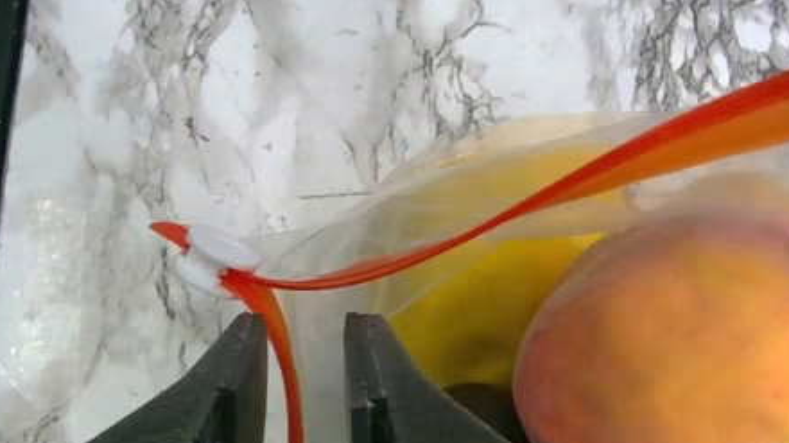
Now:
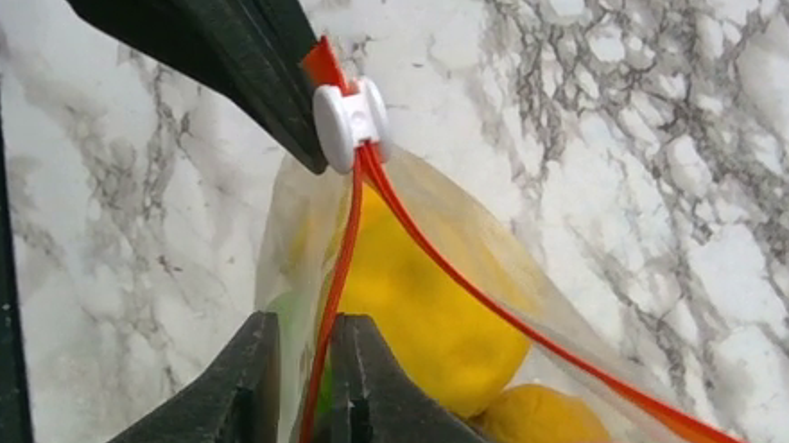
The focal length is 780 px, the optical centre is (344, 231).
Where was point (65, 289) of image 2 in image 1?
[69, 122]
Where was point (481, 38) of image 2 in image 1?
out of view
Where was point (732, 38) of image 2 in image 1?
out of view
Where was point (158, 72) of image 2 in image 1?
out of view
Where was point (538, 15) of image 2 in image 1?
out of view
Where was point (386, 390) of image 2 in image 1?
on the gripper
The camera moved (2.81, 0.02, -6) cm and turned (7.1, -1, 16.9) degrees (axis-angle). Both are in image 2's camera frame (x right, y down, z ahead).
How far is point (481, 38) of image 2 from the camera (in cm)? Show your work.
Same point in image 1: out of view, so can't triangulate
Estimated depth ~ 47.3 cm
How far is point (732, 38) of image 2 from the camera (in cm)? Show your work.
Same point in image 1: out of view, so can't triangulate
Estimated depth ~ 47.6 cm
